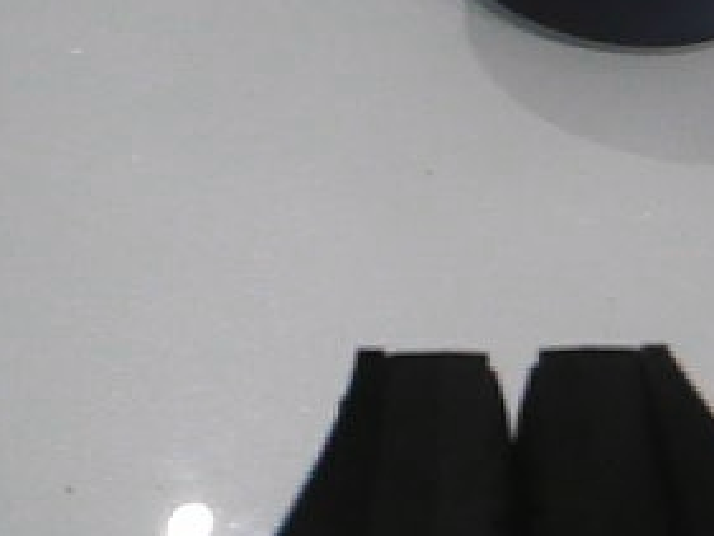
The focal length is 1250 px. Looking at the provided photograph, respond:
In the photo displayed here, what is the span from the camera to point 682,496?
92 mm

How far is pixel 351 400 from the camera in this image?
0.107 meters

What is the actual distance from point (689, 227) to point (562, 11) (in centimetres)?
12.2

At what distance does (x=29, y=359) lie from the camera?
0.386m

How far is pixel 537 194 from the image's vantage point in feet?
1.481

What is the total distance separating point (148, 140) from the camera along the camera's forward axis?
0.459 m

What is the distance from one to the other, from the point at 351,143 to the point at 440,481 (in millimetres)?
375

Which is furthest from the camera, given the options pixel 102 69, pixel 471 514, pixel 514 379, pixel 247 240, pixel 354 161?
pixel 102 69

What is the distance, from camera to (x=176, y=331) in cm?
39.7

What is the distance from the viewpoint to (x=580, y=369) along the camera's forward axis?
11.2cm

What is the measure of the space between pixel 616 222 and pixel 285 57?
0.496 ft

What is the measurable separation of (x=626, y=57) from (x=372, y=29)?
10.9 centimetres

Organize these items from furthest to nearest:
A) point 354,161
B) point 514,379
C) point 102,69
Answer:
1. point 102,69
2. point 354,161
3. point 514,379

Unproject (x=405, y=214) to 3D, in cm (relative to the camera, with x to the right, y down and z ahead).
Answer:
(1.7, -1.8, 44.0)

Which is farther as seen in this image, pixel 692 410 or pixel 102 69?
pixel 102 69

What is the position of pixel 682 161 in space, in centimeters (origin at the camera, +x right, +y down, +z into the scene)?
(12.4, -4.0, 47.0)

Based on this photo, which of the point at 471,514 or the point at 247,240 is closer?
the point at 471,514

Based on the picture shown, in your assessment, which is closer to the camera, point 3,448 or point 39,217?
point 3,448

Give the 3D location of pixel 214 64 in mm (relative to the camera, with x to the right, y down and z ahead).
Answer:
(-56, -80, 494)

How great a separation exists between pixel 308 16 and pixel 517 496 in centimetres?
44.3

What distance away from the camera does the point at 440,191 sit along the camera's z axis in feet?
1.474

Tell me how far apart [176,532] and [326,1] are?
0.260 metres

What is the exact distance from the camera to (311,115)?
1.561 ft
